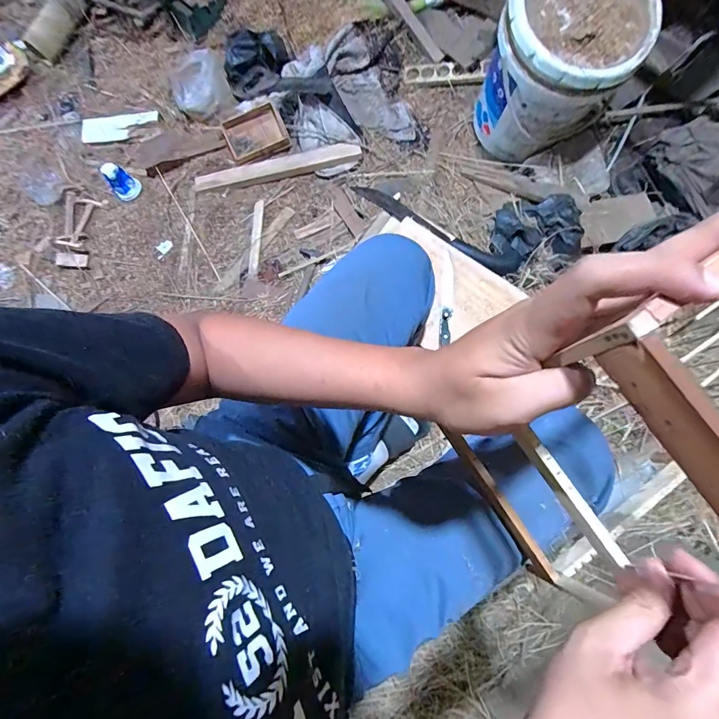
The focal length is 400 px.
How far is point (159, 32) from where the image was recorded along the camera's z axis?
44.99 inches

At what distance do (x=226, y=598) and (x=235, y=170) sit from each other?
3.667 ft

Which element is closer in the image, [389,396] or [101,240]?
[389,396]

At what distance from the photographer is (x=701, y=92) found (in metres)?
1.18

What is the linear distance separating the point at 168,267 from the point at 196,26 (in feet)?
2.40

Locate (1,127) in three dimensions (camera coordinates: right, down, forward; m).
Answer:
(-0.983, -0.636, 1.088)

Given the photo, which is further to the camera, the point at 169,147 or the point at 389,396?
the point at 169,147

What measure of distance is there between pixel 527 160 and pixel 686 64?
0.56 metres

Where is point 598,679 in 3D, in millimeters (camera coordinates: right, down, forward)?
(122, 164, 203)

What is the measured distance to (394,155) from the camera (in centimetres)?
112.2

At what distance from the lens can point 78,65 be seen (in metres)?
1.15

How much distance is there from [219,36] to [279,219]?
0.59 metres

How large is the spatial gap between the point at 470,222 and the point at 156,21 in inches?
40.80

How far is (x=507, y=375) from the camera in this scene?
0.21 m

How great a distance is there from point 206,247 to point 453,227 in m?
0.66

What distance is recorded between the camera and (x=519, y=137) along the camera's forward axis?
1.00 metres

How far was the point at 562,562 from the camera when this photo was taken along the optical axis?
0.41 meters

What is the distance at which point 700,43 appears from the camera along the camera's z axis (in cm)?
110.1

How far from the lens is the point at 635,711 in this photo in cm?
18.7

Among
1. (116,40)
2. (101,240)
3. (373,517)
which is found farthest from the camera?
(116,40)

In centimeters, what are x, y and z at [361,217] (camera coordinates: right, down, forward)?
(0.6, -38.0, 106.2)

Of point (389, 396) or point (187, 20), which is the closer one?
point (389, 396)

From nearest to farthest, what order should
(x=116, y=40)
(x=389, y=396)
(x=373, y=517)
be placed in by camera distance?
(x=389, y=396) → (x=373, y=517) → (x=116, y=40)
